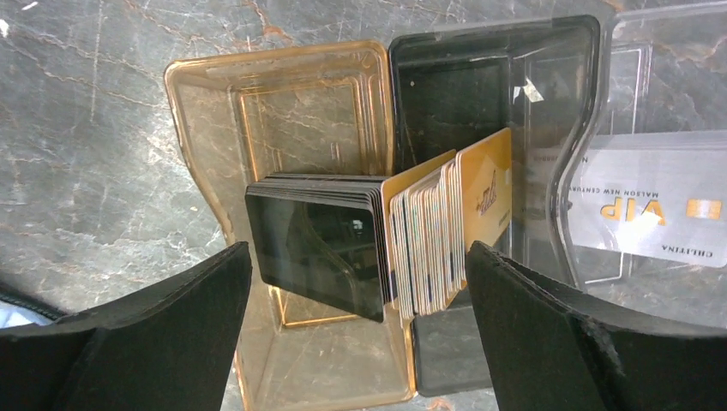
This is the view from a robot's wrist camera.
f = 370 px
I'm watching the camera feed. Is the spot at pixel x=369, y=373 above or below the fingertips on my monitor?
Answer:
below
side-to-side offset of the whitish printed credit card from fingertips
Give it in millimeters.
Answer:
right: 140 mm
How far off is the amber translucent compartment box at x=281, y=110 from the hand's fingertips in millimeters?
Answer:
about 94 mm
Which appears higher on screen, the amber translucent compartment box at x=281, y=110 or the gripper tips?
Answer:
the amber translucent compartment box at x=281, y=110
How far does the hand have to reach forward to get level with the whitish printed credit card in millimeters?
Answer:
about 34 mm
